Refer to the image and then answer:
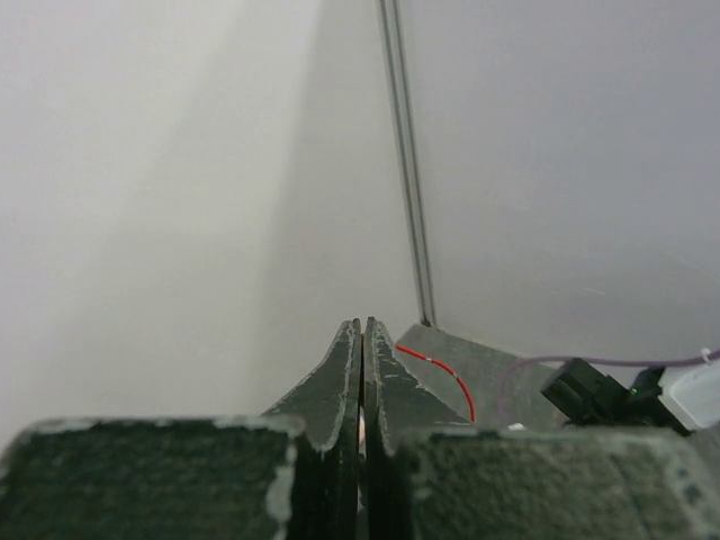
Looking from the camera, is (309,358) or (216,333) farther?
(309,358)

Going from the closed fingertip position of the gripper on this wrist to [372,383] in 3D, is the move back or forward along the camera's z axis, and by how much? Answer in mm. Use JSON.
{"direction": "back", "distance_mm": 53}

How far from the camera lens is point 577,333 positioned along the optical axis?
92.9 cm

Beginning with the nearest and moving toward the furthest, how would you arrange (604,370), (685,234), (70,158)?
1. (70,158)
2. (685,234)
3. (604,370)

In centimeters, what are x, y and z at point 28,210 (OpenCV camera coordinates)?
(-34.5, -6.2, 50.7)

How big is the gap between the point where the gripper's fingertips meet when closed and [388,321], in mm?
943

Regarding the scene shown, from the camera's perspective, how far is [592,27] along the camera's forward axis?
0.668m

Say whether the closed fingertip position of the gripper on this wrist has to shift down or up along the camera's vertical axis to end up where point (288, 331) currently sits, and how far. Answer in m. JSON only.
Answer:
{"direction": "down", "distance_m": 0.085}

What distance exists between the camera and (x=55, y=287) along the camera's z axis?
0.541 metres

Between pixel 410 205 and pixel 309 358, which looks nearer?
pixel 309 358

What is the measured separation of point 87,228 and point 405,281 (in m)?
0.676

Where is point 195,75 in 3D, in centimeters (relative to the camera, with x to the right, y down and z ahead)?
(-20.9, -24.6, 61.5)

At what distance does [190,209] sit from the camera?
649 mm

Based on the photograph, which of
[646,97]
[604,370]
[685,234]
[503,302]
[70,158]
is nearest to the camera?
[70,158]

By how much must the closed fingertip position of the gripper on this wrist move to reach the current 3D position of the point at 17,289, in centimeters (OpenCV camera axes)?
(-36.2, 0.1, 36.5)

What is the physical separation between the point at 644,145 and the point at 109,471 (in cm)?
81.8

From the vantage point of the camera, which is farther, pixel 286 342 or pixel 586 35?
pixel 286 342

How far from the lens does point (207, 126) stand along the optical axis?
0.642m

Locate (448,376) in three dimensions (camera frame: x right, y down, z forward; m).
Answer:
(0.179, 0.215, 0.977)

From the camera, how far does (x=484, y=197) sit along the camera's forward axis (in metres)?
0.914

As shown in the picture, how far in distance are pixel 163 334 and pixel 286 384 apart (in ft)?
0.883

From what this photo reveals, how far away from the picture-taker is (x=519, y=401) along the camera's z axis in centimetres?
89.0

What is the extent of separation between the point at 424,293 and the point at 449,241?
0.161 m

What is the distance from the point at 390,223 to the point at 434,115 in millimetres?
231

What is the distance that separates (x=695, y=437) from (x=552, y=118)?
0.562 m

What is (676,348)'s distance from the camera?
0.815 meters

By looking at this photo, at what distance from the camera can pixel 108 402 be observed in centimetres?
61.5
